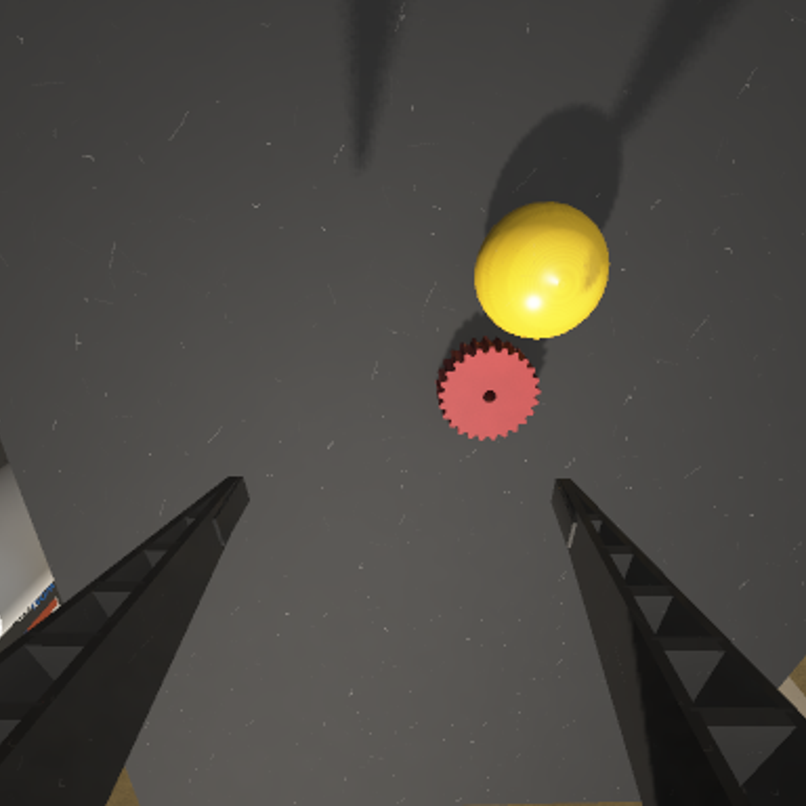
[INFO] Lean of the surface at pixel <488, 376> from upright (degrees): 90
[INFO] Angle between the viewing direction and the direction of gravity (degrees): 26
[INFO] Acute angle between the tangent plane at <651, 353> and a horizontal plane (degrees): 0
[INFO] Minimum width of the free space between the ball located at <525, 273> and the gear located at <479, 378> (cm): 1.2
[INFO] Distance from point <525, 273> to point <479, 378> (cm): 6.7
